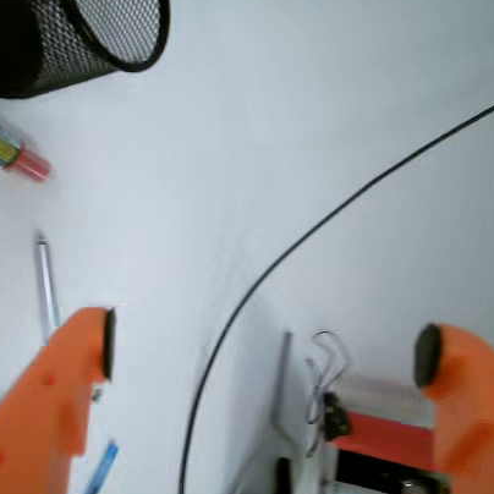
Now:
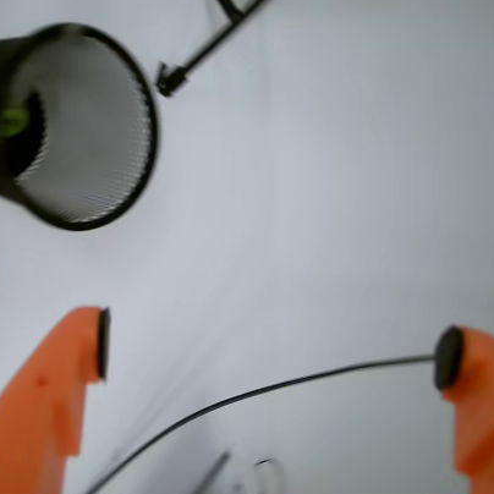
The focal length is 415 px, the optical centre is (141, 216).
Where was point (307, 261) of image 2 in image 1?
[298, 122]
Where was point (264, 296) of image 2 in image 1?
[270, 175]
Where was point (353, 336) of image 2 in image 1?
[361, 175]
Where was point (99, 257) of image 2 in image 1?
[129, 150]
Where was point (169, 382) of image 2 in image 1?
[222, 267]
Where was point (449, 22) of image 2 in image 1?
out of view
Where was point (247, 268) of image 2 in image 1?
[249, 149]
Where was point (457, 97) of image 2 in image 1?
out of view
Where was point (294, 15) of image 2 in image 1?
out of view
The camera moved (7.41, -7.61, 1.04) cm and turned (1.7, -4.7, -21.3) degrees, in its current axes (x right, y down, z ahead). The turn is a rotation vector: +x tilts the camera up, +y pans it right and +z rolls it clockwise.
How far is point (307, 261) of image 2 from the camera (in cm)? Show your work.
Match in image 1: (298, 122)
Lens distortion: small
Corrected for the turn = (298, 122) rotated by (-1.7, 4.7, 21.3) degrees = (359, 203)
Parallax in y = 203 - 261 = -58 px
Pixels from centre = 203 - 216 = -13 px
Depth = (focal length · move down - pixels from centre · move ahead) / parallax = (415 · (-7.61) - (-13) · 1.04) / (-58) = (-3158.15 - (-13.52)) / (-58) = -3144.63 / (-58) = 54.2 cm
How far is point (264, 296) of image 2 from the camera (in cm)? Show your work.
Match in image 1: (270, 175)
Lens distortion: small
Corrected for the turn = (270, 175) rotated by (-1.7, 4.7, 21.3) degrees = (312, 244)
Parallax in y = 244 - 296 = -52 px
Pixels from centre = 244 - 216 = 28 px
Depth = (focal length · move down - pixels from centre · move ahead) / parallax = (415 · (-7.61) - 28 · 1.04) / (-52) = (-3158.15 - 29.12) / (-52) = -3187.27 / (-52) = 61.3 cm
